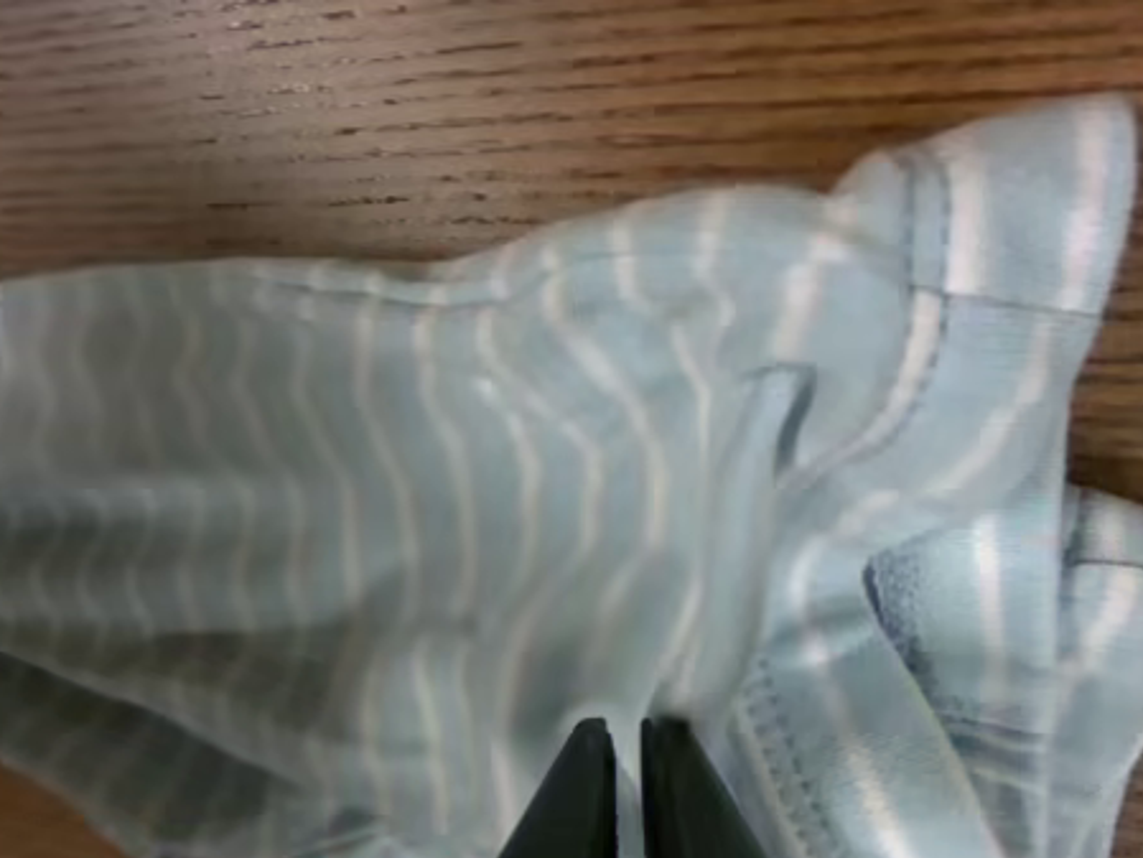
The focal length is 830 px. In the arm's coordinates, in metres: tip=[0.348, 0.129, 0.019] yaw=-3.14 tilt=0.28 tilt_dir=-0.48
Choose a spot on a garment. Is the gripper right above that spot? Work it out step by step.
Garment: pixel (306, 523)
Where the gripper would land: (686, 655)
Gap right in the picture ≈ -0.062 m
Gap up in the picture ≈ 0.012 m
Picture right, in the arm's axes = (cos(yaw), sin(yaw)) = (cos(-3.14), sin(-3.14)) = (-1.000, -0.002)
Picture up, in the arm's axes = (-sin(yaw), cos(yaw)) = (0.002, -1.000)
Move = gap right × picture right + gap up × picture up = -0.062 × (-1.000, -0.002) + 0.012 × (0.002, -1.000) = (0.062, -0.012) m
Target = tip + move = (0.348, 0.129) + (0.062, -0.012) = (0.410, 0.117) m
Distance to move = √(0.062² + (-0.012)²) = 0.063 m
Lined up (within 0.02 m)? 0.063 ≥ 0.02, so no
